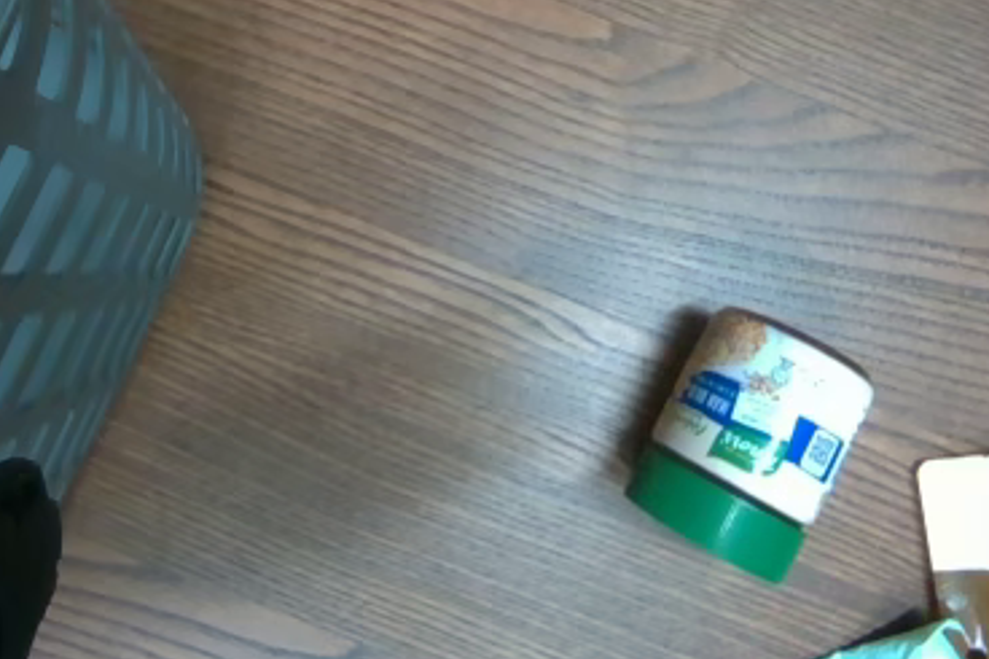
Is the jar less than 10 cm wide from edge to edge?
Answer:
yes
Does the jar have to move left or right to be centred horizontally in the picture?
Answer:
left
